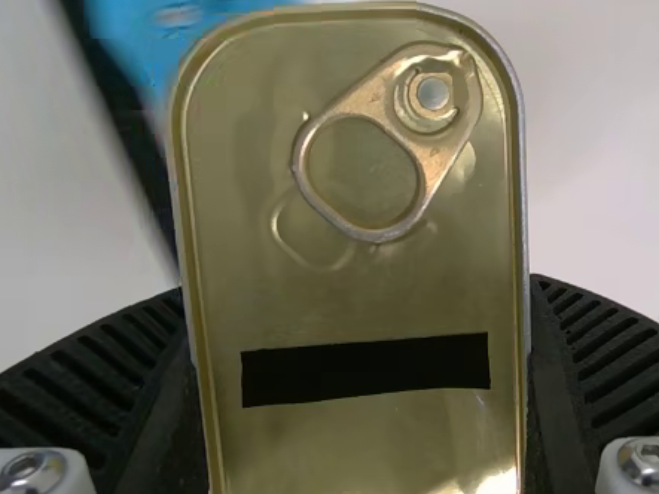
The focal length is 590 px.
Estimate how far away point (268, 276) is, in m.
0.091
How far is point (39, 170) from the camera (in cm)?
21.9
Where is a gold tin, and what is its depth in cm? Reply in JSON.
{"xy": [348, 134], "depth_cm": 8.9}
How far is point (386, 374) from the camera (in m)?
0.093
